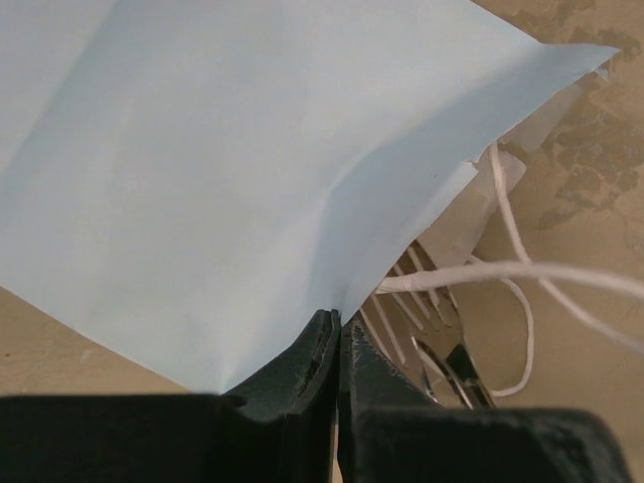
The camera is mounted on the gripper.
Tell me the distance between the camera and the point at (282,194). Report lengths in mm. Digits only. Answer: 242
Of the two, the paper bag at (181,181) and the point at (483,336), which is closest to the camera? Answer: paper bag at (181,181)
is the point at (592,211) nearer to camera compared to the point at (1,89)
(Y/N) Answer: N.
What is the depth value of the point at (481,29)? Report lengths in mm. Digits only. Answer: 220
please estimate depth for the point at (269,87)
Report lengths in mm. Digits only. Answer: 244
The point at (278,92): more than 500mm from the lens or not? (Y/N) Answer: N.
